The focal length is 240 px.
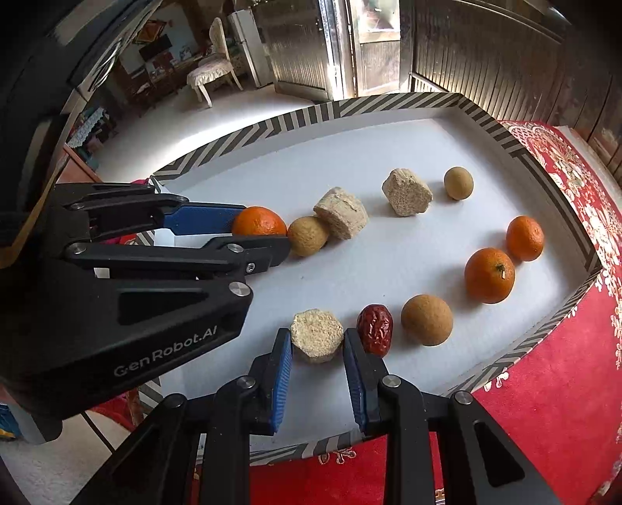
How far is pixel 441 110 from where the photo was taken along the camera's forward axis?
0.18 metres

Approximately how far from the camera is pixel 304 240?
0.449 ft

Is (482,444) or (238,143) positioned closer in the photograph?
(482,444)

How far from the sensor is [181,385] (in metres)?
0.13

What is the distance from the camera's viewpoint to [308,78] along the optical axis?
57.83 inches

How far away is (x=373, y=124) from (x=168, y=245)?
0.22 m

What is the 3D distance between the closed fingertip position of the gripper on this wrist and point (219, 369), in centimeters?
6.2

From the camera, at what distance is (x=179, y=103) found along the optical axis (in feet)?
7.41

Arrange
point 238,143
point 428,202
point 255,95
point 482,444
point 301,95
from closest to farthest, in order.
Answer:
point 482,444, point 428,202, point 238,143, point 301,95, point 255,95

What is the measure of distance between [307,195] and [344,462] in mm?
178

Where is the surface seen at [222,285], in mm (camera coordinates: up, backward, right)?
(-3, -71, -28)

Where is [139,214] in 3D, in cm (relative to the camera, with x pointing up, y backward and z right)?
(3.2, -9.6, -8.8)

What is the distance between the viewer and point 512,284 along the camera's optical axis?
0.10 metres

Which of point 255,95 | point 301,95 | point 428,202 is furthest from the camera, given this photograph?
point 255,95

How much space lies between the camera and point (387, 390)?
7.3 cm

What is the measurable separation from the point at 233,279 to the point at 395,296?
9.4 cm

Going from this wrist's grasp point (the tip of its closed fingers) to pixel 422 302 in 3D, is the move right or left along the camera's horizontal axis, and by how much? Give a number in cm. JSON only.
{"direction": "right", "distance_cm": 5.3}

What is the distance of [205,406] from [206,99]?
285.6 centimetres

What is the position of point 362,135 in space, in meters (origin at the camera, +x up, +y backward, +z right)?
(0.131, -0.193, 0.047)

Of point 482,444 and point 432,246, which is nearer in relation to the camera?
point 482,444

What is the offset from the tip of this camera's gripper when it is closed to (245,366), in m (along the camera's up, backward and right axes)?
(-0.017, -0.001, -0.041)

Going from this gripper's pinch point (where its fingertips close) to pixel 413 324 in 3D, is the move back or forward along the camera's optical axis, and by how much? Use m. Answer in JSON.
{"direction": "back", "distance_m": 0.020}

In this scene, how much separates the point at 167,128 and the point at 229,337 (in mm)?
2986

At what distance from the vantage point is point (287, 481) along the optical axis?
0.326 ft

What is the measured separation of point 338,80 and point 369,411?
79.46 inches

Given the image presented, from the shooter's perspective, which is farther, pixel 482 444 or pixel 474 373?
pixel 474 373

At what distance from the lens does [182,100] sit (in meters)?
2.29
